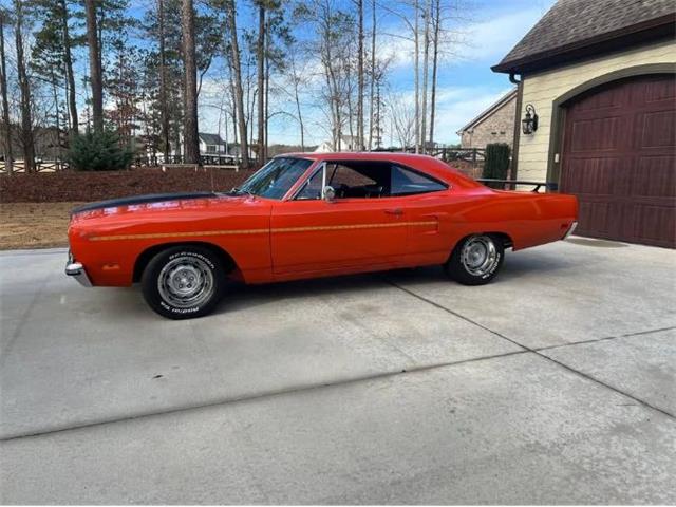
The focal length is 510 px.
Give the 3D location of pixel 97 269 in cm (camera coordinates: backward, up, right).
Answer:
(-424, -14, -201)

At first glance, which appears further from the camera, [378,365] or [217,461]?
[378,365]

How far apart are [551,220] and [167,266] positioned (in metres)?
4.38

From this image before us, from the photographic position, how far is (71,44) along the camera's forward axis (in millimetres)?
26219

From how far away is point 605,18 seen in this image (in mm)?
9398

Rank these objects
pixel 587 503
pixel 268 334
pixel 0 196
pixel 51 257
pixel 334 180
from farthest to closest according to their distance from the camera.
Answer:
1. pixel 0 196
2. pixel 51 257
3. pixel 334 180
4. pixel 268 334
5. pixel 587 503

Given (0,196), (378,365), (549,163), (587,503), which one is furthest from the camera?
(0,196)

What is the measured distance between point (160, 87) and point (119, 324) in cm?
3615

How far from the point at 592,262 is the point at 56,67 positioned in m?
30.8

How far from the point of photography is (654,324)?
453 cm

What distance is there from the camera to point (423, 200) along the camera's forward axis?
17.7 ft

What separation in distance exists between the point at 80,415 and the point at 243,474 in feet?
3.81

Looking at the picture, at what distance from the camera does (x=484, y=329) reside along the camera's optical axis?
14.3 ft

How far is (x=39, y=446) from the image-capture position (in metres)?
2.58

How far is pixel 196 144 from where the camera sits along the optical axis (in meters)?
17.4

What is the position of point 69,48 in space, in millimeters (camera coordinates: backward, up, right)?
(-26453, 10743, -14057)

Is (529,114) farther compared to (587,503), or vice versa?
(529,114)

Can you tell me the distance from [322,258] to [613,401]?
274cm

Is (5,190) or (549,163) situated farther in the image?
(5,190)

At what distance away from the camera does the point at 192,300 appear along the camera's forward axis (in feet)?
15.0

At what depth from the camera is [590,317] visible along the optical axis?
4.71 metres

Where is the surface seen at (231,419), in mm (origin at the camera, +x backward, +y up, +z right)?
(-2850, -937, -598)

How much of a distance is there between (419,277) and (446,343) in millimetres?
2323
